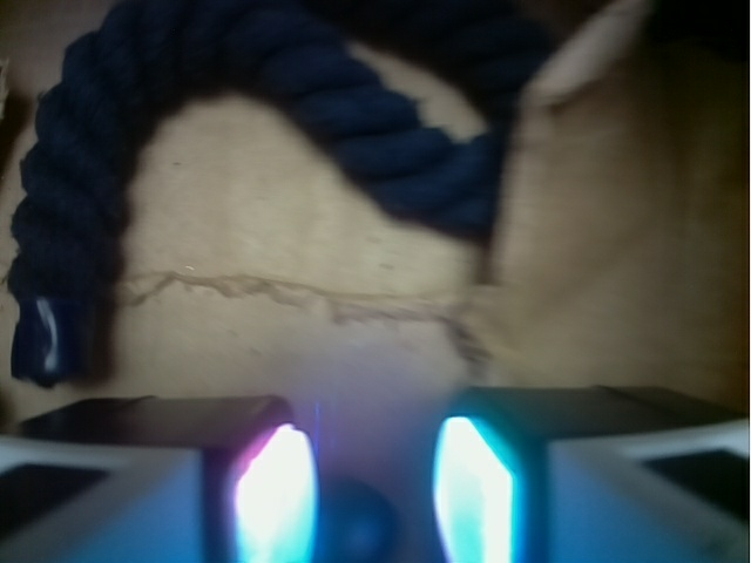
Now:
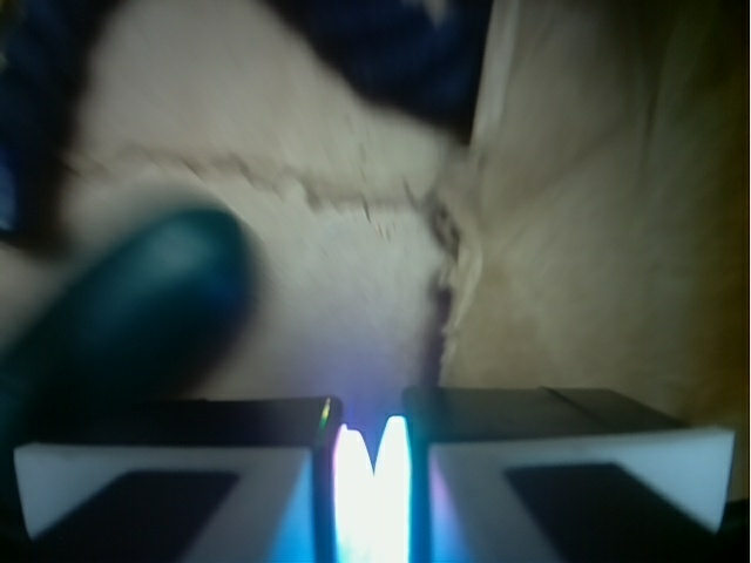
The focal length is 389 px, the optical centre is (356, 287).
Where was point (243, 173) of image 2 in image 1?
[272, 294]
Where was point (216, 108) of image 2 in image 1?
[246, 233]
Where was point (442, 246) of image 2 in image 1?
[467, 358]
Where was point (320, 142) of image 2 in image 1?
[345, 260]
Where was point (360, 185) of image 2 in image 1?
[385, 301]
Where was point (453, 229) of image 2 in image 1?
[477, 349]
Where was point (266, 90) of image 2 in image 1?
[293, 213]
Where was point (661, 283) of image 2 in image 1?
[691, 381]
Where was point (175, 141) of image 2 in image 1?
[208, 267]
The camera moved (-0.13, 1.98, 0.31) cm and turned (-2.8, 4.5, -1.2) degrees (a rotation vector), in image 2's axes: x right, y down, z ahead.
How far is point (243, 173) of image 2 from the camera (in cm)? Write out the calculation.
Match in image 1: (272, 294)
Lens distortion: small
Corrected for the turn = (272, 294) rotated by (2.8, -4.5, 1.2) degrees = (239, 273)
Shift in y = 273 − 173 = 100 px
Pixels from centre = 273 − 287 = -14 px
Depth = (focal length × move down − pixels from centre × move ahead) / shift = (389 × 1.98 − (-14) × 0.31) / 100 = (770.22 − (-4.34)) / 100 = 774.56 / 100 = 7.7 cm
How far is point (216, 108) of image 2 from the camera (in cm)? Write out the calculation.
Match in image 1: (246, 233)
Lens distortion: small
Corrected for the turn = (246, 233) rotated by (2.8, -4.5, 1.2) degrees = (213, 209)
Shift in y = 209 − 108 = 101 px
Pixels from centre = 209 − 287 = -78 px
Depth = (focal length × move down − pixels from centre × move ahead) / shift = (389 × 1.98 − (-78) × 0.31) / 101 = (770.22 − (-24.18)) / 101 = 794.4 / 101 = 7.9 cm
